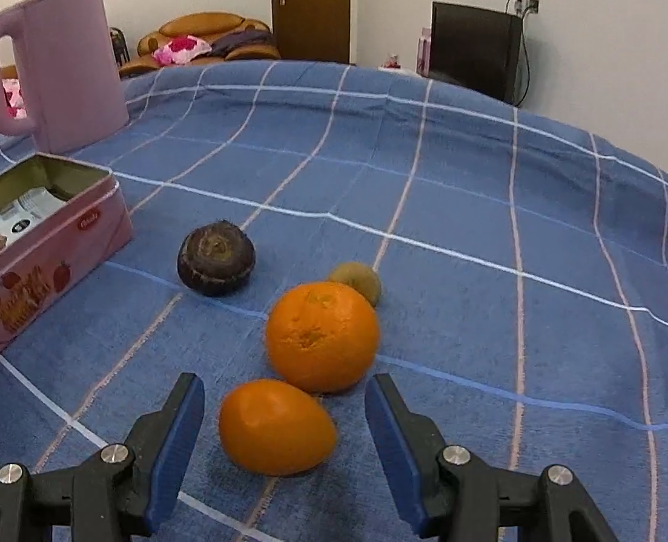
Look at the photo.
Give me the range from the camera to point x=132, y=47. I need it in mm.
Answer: 3156 millimetres
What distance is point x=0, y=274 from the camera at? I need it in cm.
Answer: 13.6 centimetres
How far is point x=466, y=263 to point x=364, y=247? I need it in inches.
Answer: 2.5 inches
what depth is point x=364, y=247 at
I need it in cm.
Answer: 22.5 centimetres
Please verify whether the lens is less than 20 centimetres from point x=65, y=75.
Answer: no
